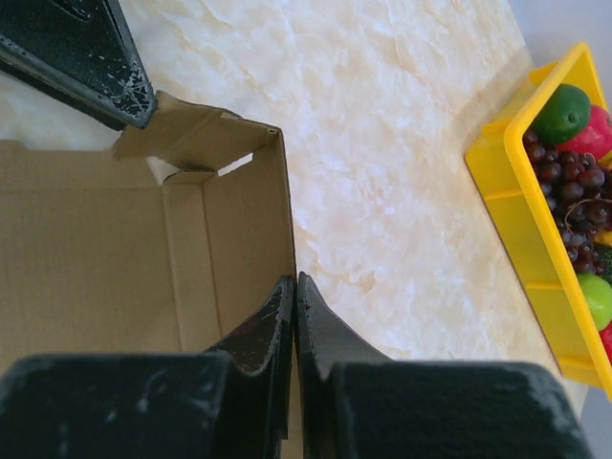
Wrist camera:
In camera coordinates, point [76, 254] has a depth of 18 centimetres.
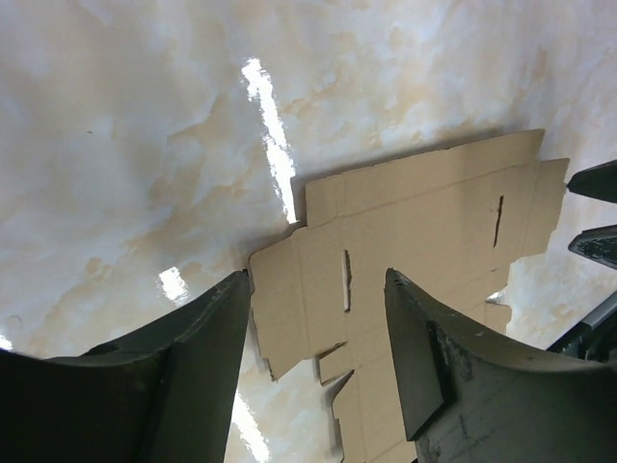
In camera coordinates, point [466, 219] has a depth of 24 centimetres.
